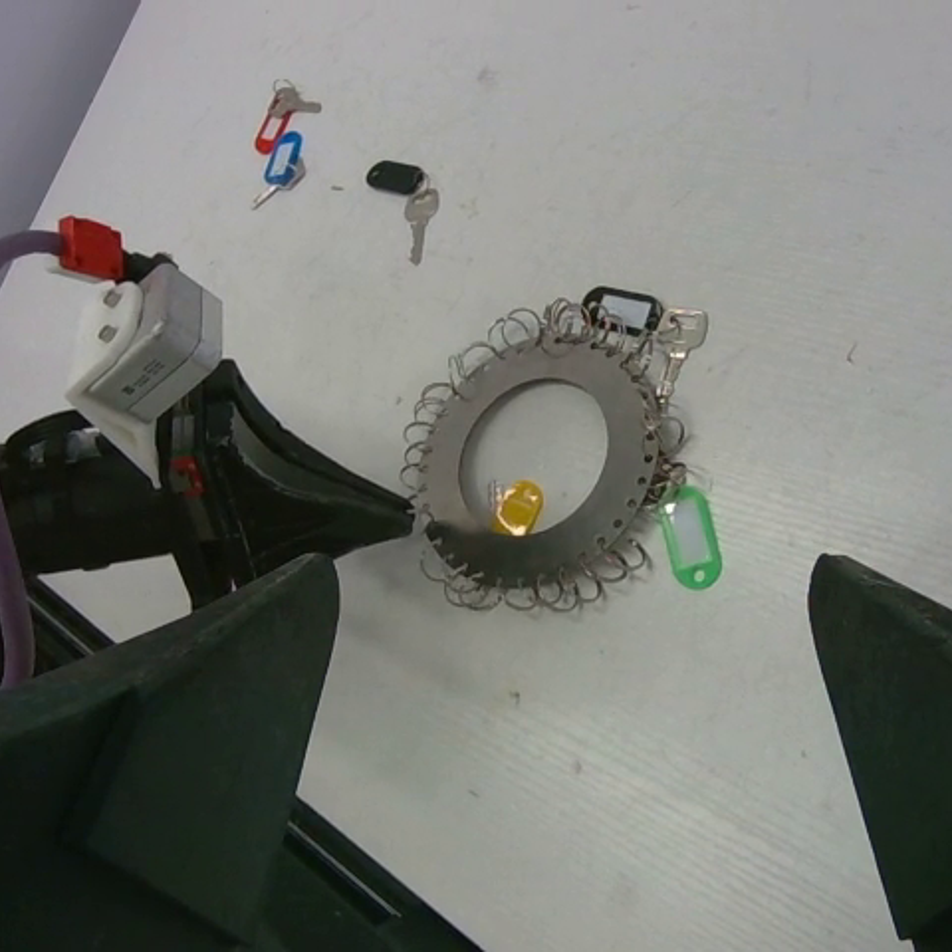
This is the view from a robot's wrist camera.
Q: Which side of the image would the yellow tag near (x=518, y=506) move toward on its way to the green tag near (x=685, y=510), the left or the right?
A: Right
Q: Does 0.3 metres of forward motion undershoot the green tag near (x=685, y=510), in terms of where the gripper's fingertips end up?
A: No
